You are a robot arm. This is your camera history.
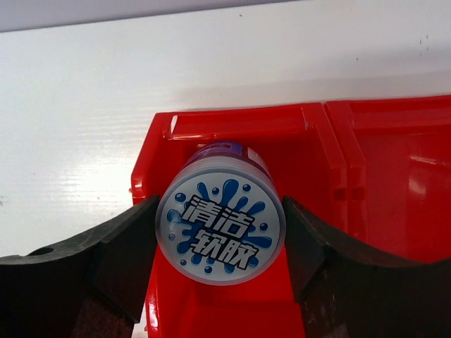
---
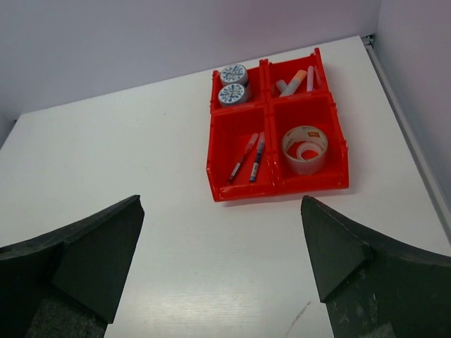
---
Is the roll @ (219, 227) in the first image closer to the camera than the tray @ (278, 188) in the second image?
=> yes
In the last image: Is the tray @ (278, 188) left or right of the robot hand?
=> right
